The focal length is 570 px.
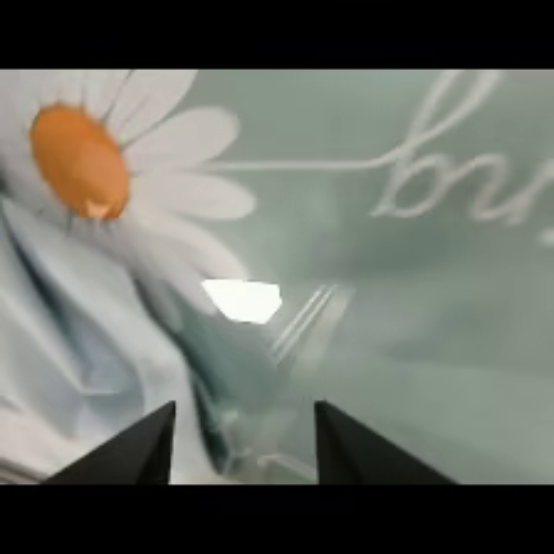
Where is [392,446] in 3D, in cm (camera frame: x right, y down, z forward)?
(4.1, 3.8, 15.4)

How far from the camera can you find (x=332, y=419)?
0.176 meters

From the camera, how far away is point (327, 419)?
0.581 feet

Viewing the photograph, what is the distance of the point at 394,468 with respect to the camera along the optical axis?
0.457 ft

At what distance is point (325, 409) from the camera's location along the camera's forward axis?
0.185 m

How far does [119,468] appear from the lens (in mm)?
138

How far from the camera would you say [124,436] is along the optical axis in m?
0.159

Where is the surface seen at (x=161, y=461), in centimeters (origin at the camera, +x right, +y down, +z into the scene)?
(-2.4, 4.7, 17.2)

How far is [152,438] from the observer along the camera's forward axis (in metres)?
0.159

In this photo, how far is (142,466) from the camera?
14.7 cm

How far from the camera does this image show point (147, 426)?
16.8 cm

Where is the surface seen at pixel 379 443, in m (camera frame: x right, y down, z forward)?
(0.038, 0.037, 0.155)
